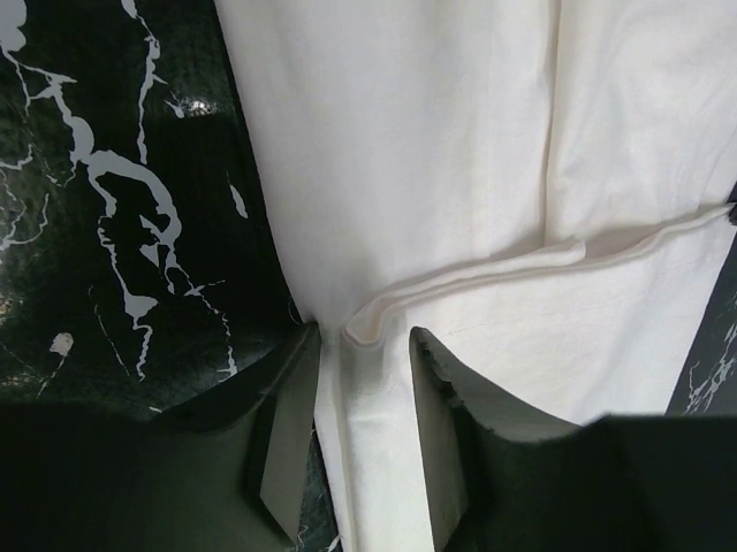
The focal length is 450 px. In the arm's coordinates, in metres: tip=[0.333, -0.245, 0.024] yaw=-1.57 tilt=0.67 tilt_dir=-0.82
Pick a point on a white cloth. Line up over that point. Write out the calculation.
White cloth: pixel (500, 175)
Spot straight below the gripper: (361, 335)
Offset right in the image ≈ 0.055 m
Offset up in the image ≈ 0.048 m
Image right, in the arm's axes = (cos(yaw), sin(yaw)) = (cos(-1.57), sin(-1.57)) = (0.001, -1.000)
Image up, in the arm's axes = (-sin(yaw), cos(yaw)) = (1.000, 0.001)
Move = offset right · image right + offset up · image up = 0.055 · (0.001, -1.000) + 0.048 · (1.000, 0.001) = (0.048, -0.055) m
Goal = tip + move = (0.333, -0.245) + (0.048, -0.055) = (0.381, -0.300) m
Distance to move = √(0.048² + (-0.055)²) = 0.073 m
Already lined up (within 0.02 m)? 0.073 ≥ 0.02, so no
